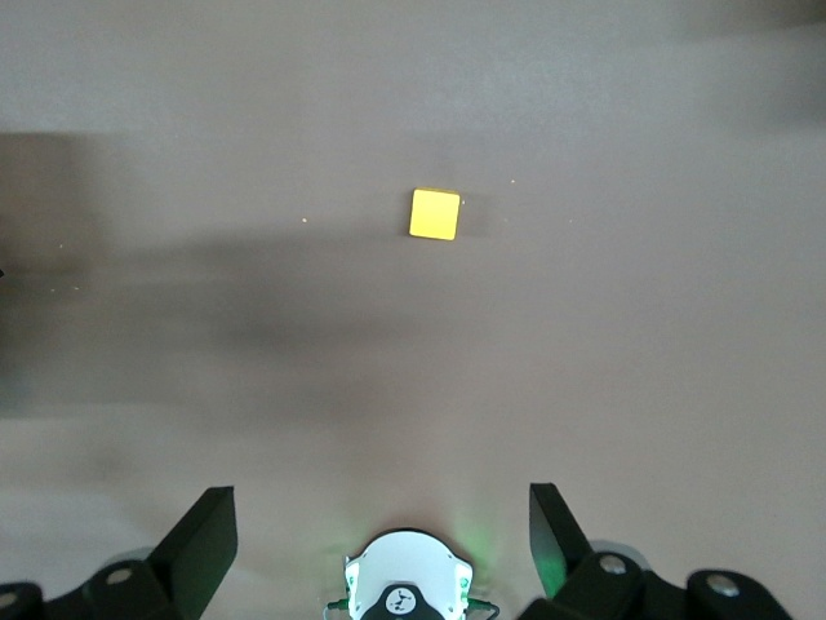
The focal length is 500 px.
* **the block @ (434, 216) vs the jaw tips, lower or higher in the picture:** higher
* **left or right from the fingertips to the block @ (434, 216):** right
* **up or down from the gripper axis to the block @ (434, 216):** up
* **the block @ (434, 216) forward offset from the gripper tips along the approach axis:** 0.39 m
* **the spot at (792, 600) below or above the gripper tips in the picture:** below
